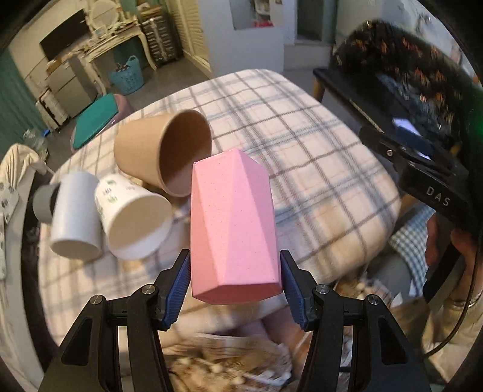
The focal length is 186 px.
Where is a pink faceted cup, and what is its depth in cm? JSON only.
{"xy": [232, 229], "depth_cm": 9.4}
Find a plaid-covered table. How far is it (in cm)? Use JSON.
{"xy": [317, 169], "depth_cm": 19.8}
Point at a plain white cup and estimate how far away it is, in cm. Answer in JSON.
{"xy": [75, 217], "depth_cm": 14.7}
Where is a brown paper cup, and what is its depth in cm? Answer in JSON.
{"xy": [169, 151], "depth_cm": 22.4}
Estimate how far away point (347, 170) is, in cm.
19.2
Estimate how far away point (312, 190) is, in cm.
18.7
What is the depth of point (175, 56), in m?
1.580
